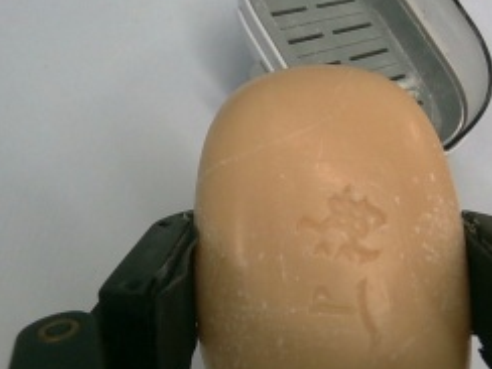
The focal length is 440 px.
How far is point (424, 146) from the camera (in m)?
0.090
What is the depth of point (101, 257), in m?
0.205
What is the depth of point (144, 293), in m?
0.068
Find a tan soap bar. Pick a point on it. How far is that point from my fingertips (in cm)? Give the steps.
Where the fingertips would meet: at (328, 243), depth ~ 11.2 cm
Tan soap bar: at (333, 301), depth ~ 7.5 cm
Forward = object depth - fingertip depth = 7.5 - 11.2 = -3.7 cm
Right of the fingertips ~ -0.2 cm
Down from the fingertips ~ 0.8 cm
Distance = sqrt(forward**2 + right**2 + down**2) = sqrt((-3.7)**2 + (-0.2)**2 + 0.8**2) = 3.8 cm
